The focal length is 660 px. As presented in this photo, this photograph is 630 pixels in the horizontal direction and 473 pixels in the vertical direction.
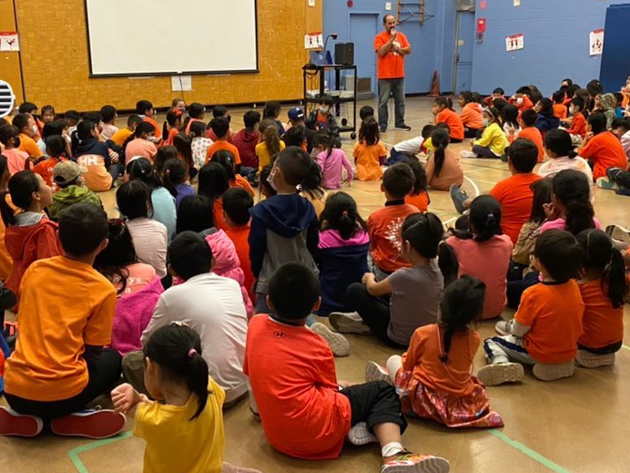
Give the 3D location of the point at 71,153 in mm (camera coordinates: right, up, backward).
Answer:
(-2634, 896, -7006)

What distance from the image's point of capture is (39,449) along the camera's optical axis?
2.56m

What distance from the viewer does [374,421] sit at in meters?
2.51

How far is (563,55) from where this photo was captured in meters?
13.6

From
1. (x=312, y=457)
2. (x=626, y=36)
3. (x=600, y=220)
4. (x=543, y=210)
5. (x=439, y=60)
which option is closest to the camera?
(x=312, y=457)

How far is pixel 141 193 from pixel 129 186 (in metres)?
0.08

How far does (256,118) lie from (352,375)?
4596 millimetres

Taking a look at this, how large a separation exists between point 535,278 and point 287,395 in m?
2.20

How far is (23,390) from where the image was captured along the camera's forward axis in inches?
97.5

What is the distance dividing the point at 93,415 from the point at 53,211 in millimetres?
1813

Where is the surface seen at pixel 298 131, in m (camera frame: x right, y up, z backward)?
(-0.16, 1.01, -6.31)

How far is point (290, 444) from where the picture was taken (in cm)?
245

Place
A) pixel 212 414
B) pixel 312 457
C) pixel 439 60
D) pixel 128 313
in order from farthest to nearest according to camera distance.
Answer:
pixel 439 60
pixel 128 313
pixel 312 457
pixel 212 414

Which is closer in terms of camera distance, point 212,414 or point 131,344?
point 212,414

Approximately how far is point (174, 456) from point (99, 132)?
248 inches

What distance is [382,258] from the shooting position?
383 cm

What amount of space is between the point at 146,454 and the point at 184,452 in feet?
0.41

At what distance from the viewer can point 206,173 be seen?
4054 millimetres

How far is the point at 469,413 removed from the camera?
107 inches

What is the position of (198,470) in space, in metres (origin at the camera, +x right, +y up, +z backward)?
(-0.36, -0.73, -2.02)

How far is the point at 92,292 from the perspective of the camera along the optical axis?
253 cm

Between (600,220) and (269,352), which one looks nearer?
(269,352)
